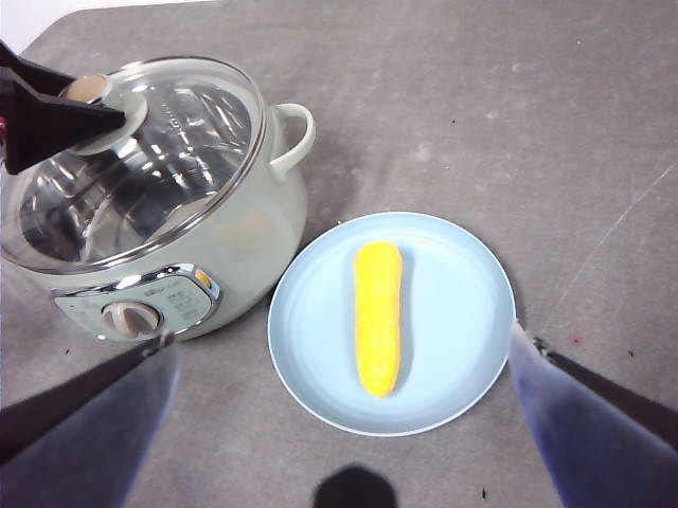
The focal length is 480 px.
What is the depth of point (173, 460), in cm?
37.6
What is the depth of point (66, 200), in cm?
44.6
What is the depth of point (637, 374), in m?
0.344
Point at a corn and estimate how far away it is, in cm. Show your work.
Location: (380, 315)
Edges: (378, 241), (378, 397)
Size in the image = 397 − 241 = 156 px
Actual size ≈ 13.0 cm
Depth = focal length × actual size ÷ size in the image = 480 × 13.0 ÷ 156 = 40.0 cm
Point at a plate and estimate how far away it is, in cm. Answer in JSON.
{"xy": [466, 318], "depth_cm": 39.2}
